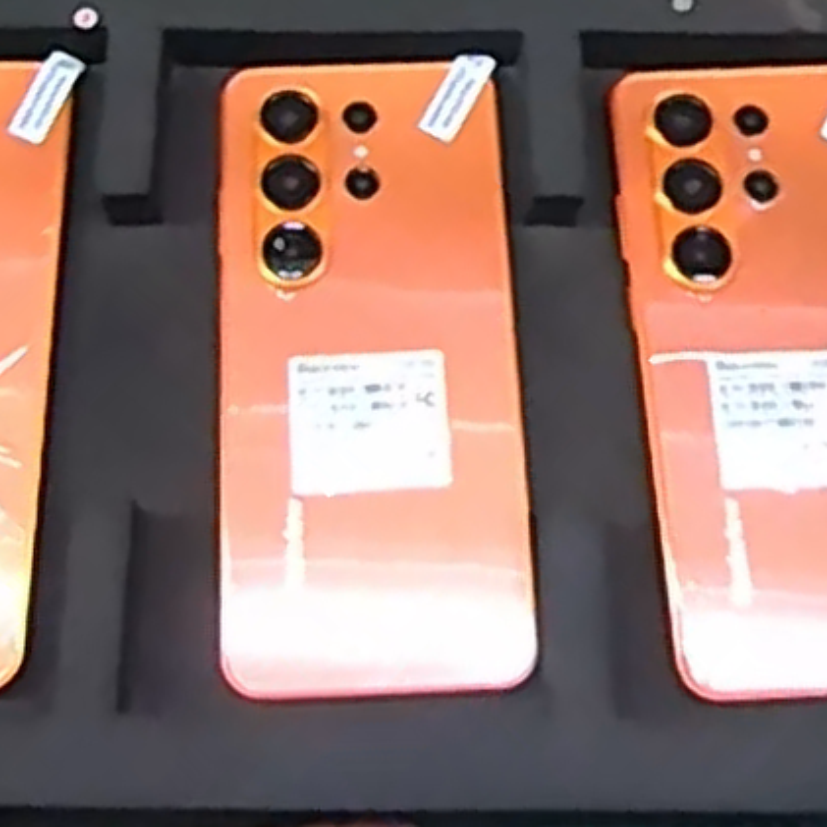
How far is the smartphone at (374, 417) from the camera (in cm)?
34.6
